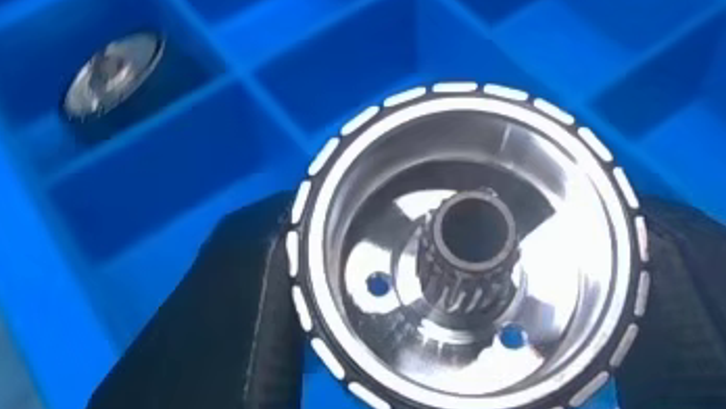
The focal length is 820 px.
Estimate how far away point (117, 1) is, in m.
0.226
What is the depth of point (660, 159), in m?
0.206
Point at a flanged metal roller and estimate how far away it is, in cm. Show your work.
Position in the image: (468, 234)
Opposite edges: (288, 260), (645, 260)
Apparent size = 645 − 288 = 357 px
True size ≈ 3.6 cm
Distance from the camera = focal length × true size / apparent size = 820 × 3.6 / 357 = 8.3 cm
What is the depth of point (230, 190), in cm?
21.0
